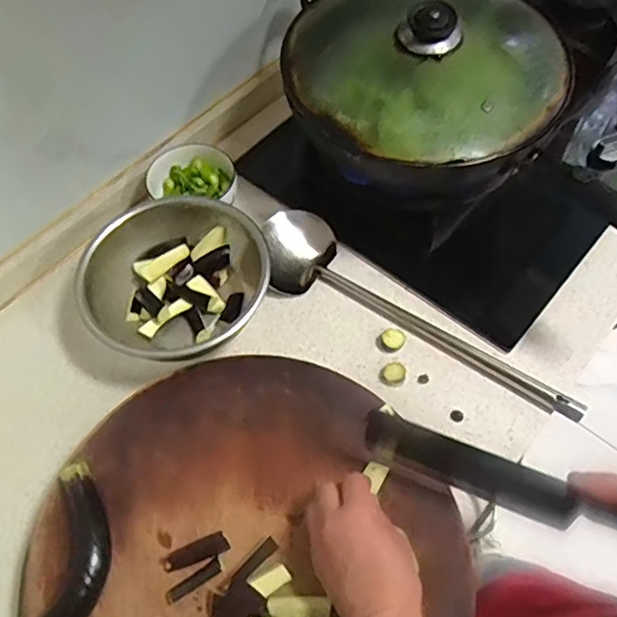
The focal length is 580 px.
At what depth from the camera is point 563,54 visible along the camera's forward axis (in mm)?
639

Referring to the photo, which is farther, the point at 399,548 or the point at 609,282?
the point at 609,282

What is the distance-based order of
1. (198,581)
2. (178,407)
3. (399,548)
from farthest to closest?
(178,407) → (198,581) → (399,548)

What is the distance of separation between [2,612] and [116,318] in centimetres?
30.6

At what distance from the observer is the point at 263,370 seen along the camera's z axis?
60.8 centimetres

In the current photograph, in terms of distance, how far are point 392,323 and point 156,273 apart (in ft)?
0.914

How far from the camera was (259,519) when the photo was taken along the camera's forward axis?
1.760 ft

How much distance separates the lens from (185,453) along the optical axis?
22.16 inches

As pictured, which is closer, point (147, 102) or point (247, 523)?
point (247, 523)

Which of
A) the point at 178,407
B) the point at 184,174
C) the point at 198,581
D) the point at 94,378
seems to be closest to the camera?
the point at 198,581

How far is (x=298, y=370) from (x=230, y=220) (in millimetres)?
196

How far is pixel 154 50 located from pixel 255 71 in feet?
0.430

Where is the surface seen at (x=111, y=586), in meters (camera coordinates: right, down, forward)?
(-0.171, 0.242, 0.509)

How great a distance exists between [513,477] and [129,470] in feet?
1.124

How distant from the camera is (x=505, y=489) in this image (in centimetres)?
47.3

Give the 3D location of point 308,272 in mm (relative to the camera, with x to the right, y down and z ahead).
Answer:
(0, -43, 696)

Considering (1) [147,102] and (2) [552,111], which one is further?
(1) [147,102]

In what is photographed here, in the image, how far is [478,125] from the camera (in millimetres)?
591

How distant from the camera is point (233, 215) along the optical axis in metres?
0.670

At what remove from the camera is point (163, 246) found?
27.67 inches

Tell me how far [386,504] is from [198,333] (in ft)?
0.917

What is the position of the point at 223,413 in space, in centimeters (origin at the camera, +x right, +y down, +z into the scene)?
(-8.5, 10.5, 58.4)

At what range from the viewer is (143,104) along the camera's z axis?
779 mm
